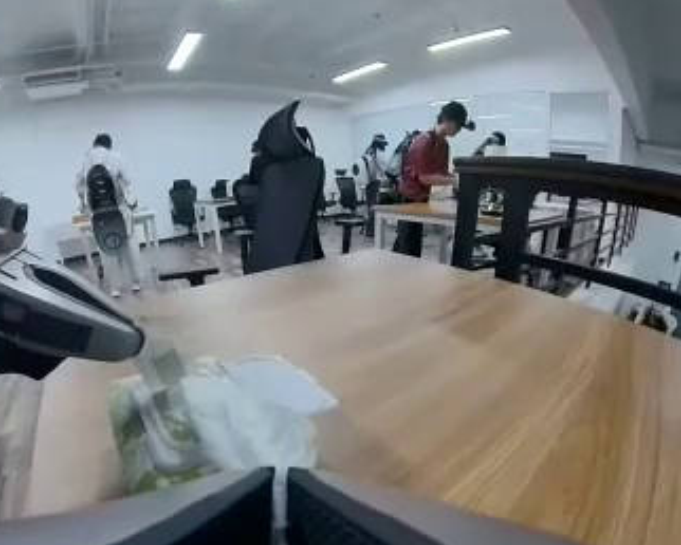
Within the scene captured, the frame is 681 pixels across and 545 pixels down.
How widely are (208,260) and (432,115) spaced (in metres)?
4.394

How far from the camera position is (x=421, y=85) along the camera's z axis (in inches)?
207.84

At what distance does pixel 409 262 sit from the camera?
0.781 metres

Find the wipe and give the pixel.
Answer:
(244, 402)

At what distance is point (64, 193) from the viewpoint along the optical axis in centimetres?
367.2

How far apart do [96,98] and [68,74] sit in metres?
0.543

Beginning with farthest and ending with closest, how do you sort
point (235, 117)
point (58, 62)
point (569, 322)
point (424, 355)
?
point (235, 117) → point (58, 62) → point (569, 322) → point (424, 355)

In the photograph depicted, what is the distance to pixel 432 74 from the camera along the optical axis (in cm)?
514.9

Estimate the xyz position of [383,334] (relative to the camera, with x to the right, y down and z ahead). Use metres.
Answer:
(0.059, 0.082, 0.424)

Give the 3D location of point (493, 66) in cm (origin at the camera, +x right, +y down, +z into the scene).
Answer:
(246.5, -323.8, 456.1)

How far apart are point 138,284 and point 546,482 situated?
3455mm

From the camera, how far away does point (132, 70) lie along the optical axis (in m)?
3.878

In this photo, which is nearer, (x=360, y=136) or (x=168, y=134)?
(x=168, y=134)

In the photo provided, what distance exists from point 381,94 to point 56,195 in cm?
571.4

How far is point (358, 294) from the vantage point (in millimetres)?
569

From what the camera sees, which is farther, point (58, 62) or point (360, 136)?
point (360, 136)

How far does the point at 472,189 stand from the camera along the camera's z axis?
2.913 feet

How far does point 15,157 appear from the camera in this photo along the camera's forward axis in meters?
3.151
